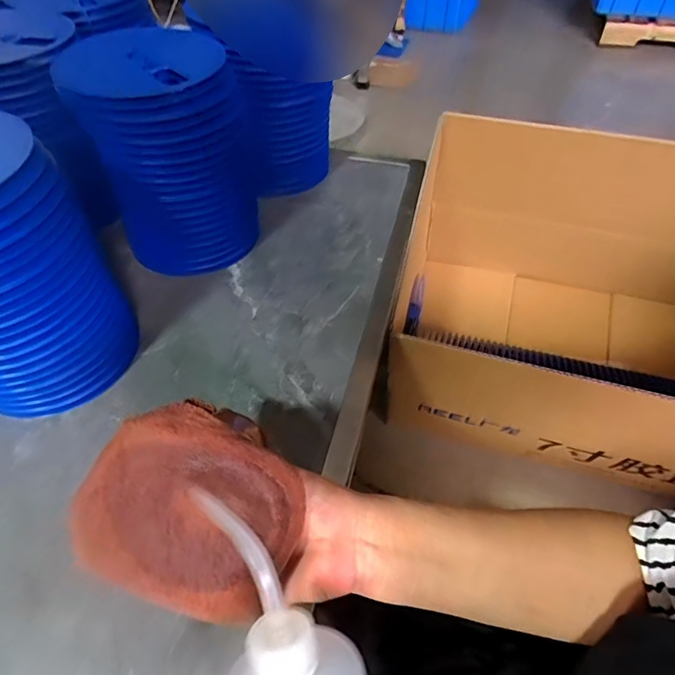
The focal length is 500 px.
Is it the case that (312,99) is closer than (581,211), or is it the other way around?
(312,99)

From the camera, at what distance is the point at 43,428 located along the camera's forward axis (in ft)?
1.633

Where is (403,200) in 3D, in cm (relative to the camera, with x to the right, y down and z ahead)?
(10.6, -21.8, 79.5)

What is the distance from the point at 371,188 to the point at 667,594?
656mm

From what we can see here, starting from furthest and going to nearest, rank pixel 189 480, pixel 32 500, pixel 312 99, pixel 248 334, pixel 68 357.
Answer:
pixel 312 99
pixel 248 334
pixel 68 357
pixel 32 500
pixel 189 480

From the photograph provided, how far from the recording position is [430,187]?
1.017 meters

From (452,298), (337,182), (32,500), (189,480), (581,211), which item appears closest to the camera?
(189,480)

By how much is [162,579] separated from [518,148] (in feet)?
2.745

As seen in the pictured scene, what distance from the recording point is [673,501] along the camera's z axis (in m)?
0.904

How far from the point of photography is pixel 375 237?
2.338 feet

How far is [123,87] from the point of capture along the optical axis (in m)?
0.492

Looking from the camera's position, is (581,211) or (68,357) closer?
(68,357)

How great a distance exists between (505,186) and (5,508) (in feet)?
2.939

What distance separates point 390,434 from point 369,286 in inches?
16.09

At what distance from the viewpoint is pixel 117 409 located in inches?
20.38

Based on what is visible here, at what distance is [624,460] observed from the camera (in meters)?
0.821

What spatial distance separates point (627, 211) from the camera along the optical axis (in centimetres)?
90.8

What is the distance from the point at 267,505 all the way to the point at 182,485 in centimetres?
4.8

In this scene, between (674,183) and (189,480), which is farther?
(674,183)

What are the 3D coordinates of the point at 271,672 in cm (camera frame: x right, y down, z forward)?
(-3.0, 15.0, 22.4)

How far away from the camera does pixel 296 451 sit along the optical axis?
1.639ft

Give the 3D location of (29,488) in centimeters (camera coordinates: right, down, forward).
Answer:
(-27.6, 13.6, 44.8)

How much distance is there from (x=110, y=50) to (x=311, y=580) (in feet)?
1.848
